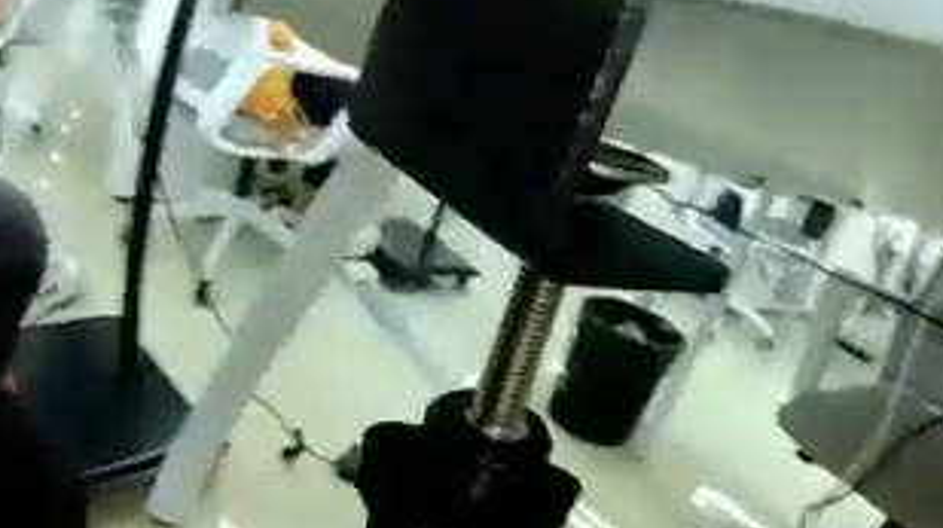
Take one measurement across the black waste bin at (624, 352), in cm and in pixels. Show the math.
Physical size ≈ 20.6 cm
Edge pixels: (570, 351), (652, 392)
Size in the image = √((652 - 570)² + (392 - 351)²) = 92 px
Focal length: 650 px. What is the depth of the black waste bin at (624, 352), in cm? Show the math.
Distance from the camera = focal length · physical size / size in the image = 650 · 20.6 / 92 = 145.5 cm
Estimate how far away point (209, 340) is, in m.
1.217
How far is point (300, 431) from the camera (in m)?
1.062
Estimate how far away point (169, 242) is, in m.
1.541
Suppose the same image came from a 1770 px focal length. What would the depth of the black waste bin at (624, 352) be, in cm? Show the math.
Distance from the camera = focal length · physical size / size in the image = 1770 · 20.6 / 92 = 396.3 cm
